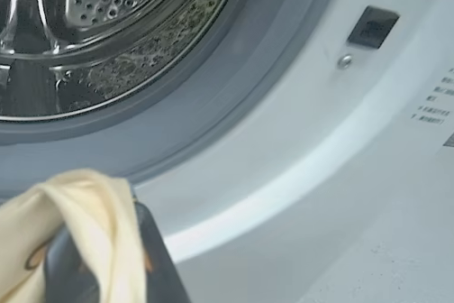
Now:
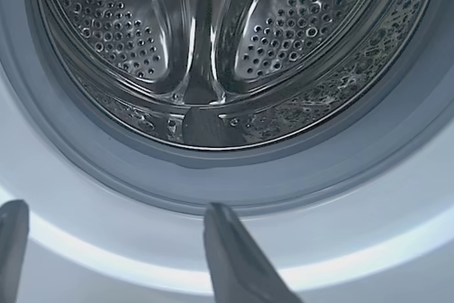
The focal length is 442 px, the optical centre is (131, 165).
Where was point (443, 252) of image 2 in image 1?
[256, 232]
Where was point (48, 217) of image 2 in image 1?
out of view
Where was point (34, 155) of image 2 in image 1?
out of view
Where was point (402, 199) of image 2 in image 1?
[217, 179]
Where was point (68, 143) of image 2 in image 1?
out of view
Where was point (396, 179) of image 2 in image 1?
[210, 159]
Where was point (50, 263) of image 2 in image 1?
out of view
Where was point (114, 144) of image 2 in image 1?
out of view
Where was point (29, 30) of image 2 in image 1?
out of view
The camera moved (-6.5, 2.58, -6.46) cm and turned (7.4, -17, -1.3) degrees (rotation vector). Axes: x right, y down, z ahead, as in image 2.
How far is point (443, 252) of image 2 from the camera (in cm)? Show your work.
Same point in image 1: (256, 232)
Lens distortion: too large to triangulate
Depth ≈ 35.8 cm
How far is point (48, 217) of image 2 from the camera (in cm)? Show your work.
Same point in image 1: out of view, so can't triangulate
Depth ≈ 41.3 cm
